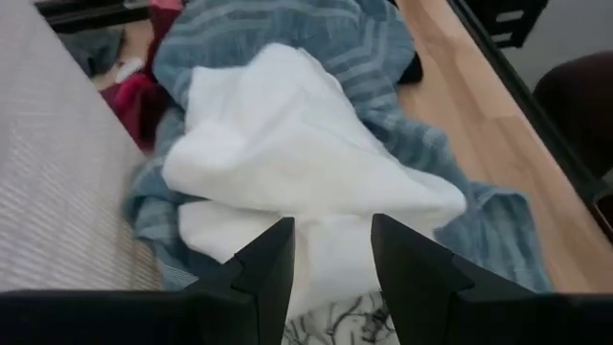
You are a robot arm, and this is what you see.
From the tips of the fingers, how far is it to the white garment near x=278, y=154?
About 6.8 cm.
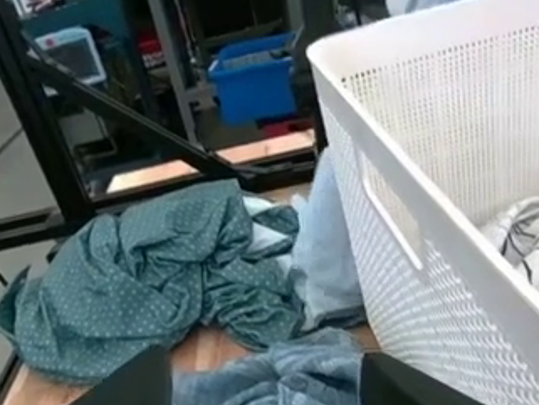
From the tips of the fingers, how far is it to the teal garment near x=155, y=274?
About 39.5 cm.
